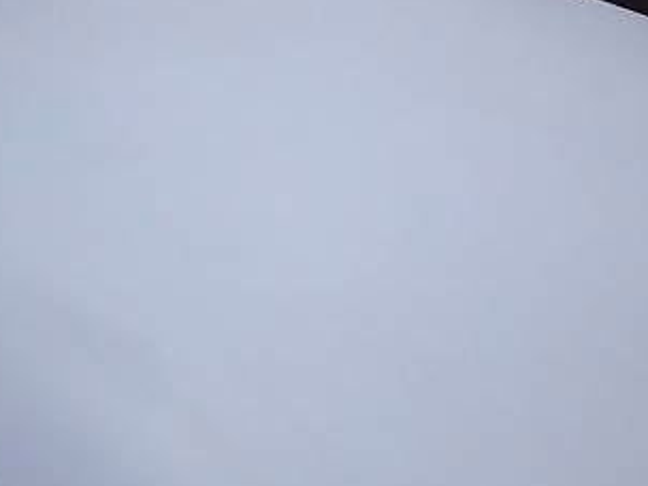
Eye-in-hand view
The spot at pixel (180, 39) and the spot at pixel (50, 397): distance (m)? Answer: About 0.246m.
I'd like the distance from the camera to the spot at pixel (186, 267). Use m. Answer: About 0.407m.
In this picture, how far from the camera is the spot at pixel (47, 186) (m)? Answer: About 0.439m.
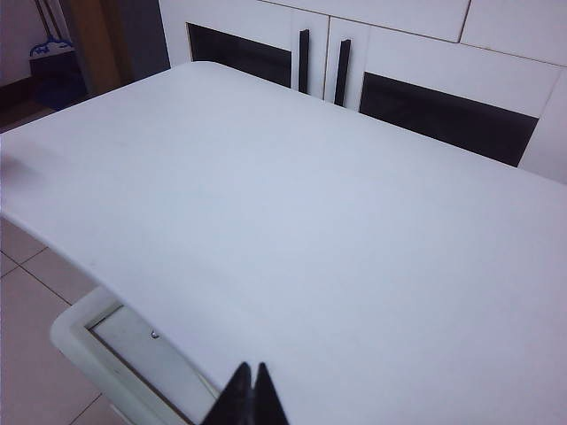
The spot at pixel (248, 303) and the spot at pixel (254, 191): distance (m)? Answer: About 0.158m.
I'd like the distance from the camera to the spot at pixel (171, 163). Use m. Answer: About 0.513m.
In this picture, how far from the camera is the spot at pixel (185, 283) (m)? Answer: About 0.370m.
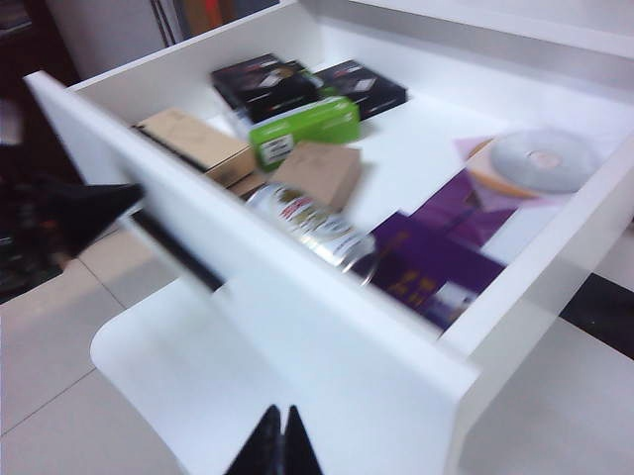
The spot at pixel (374, 54) and the spot at pixel (510, 297): distance (m)? Answer: About 0.471m.
I'd like the distance from the camera to the spot at pixel (374, 54). Use m. Answer: About 0.626m.
In this picture, how far from the camera is the spot at pixel (454, 383) (m)? Answer: About 0.197m.
